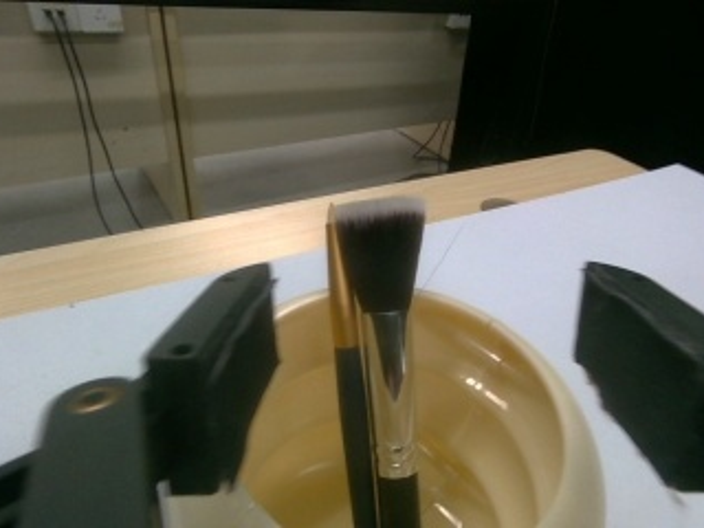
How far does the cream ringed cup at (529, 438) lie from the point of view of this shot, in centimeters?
I'd say 13.1 centimeters.
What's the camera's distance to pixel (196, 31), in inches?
Somewhere near 48.6 inches.
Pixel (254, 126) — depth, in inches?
I'd say 57.0 inches.
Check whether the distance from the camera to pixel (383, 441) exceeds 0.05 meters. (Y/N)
Y.
